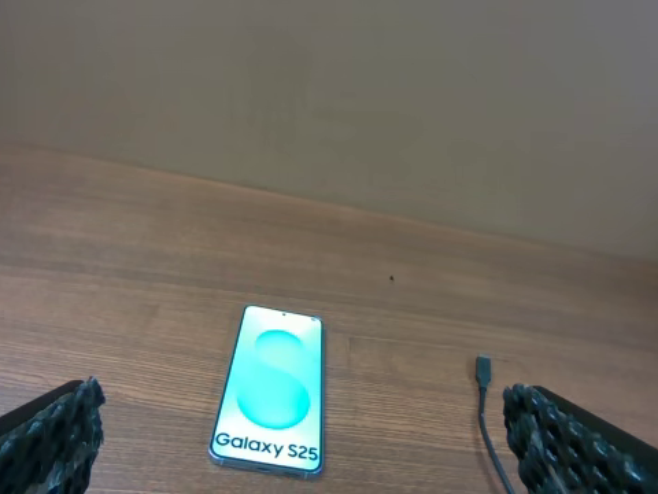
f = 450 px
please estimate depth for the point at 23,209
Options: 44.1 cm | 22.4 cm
44.1 cm
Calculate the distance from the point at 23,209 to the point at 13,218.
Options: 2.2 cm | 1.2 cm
2.2 cm
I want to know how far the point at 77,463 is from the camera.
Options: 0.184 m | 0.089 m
0.089 m
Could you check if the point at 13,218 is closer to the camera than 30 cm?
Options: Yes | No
No
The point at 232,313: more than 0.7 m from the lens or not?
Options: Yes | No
No
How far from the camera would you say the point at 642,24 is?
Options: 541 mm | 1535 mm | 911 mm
541 mm
